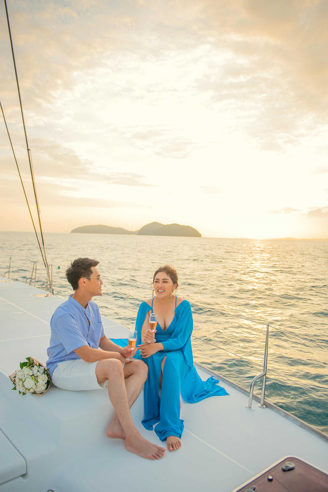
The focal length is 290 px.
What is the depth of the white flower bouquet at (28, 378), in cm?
196.7
